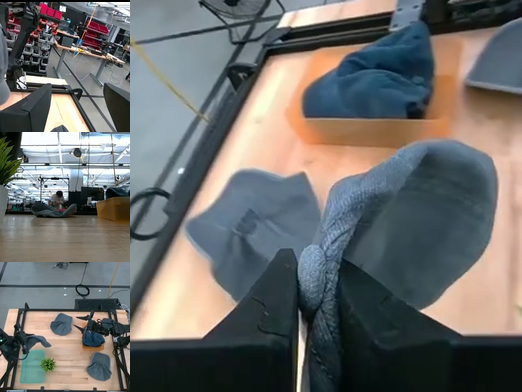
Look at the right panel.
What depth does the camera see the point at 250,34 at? 108.0 in
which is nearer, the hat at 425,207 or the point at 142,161 the hat at 425,207
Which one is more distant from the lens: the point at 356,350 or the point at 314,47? the point at 314,47
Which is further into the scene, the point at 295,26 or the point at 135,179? the point at 135,179
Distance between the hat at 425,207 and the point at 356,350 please 3.7 in
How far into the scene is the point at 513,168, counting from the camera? 20.0 in
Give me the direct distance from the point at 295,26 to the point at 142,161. 68.4 in
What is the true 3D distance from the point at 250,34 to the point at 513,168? 106.2 in
